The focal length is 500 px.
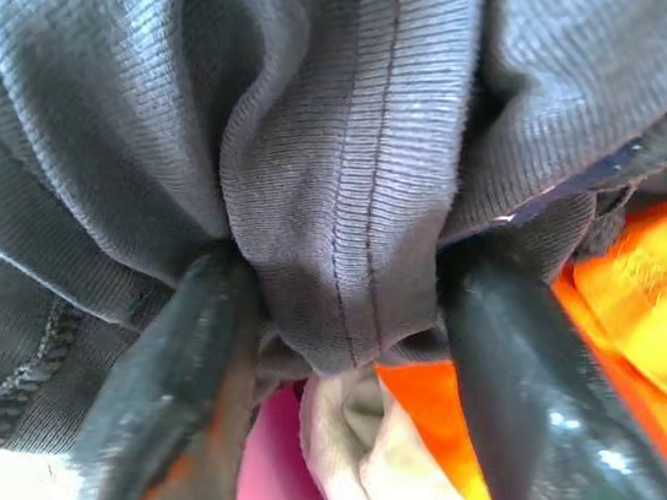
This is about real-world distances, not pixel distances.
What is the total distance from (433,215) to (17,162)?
62 mm

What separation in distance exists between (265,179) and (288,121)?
0.010 metres

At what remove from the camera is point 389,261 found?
7.4cm

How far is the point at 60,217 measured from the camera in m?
0.080

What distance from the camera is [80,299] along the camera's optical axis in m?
0.087

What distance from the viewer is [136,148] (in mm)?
70

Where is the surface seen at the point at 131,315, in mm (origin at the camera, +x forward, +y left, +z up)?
(95, 39, -13)

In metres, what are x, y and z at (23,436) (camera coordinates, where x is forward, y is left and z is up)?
(0.098, 0.062, -0.038)

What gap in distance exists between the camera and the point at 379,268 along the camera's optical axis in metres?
0.075

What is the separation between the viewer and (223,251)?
0.280ft

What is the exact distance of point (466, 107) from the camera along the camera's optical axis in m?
0.060

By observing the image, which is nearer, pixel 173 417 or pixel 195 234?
pixel 173 417

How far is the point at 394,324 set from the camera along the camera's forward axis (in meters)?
0.087

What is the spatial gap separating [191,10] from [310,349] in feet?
0.202

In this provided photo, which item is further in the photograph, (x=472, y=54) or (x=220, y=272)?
(x=220, y=272)

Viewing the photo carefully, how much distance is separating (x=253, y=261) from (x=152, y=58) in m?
0.037

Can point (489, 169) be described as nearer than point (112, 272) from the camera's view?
Yes

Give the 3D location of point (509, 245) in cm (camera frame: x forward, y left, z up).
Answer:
(8.3, -2.9, 0.1)

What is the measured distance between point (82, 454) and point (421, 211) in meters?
0.049

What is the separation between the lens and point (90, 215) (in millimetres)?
74
